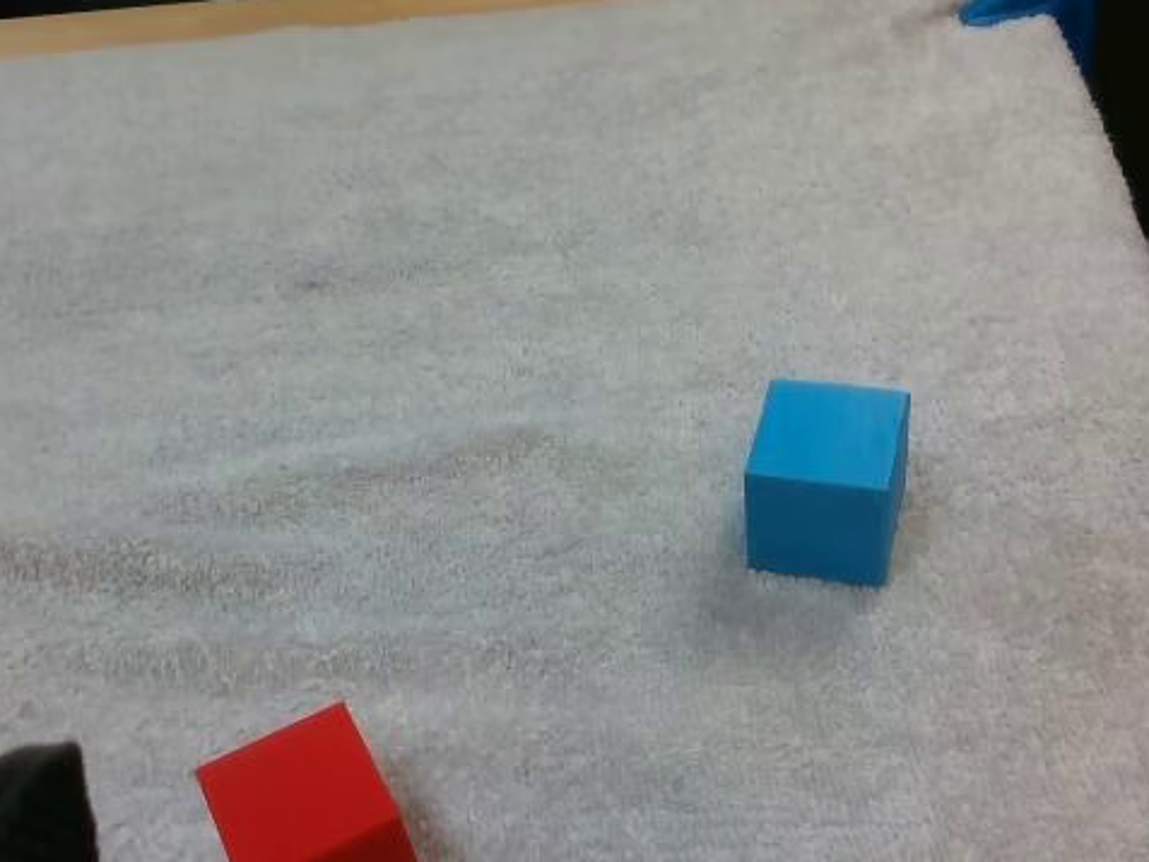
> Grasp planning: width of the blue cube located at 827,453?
approximately 4.0 centimeters
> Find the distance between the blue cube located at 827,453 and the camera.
approximately 39.7 centimeters
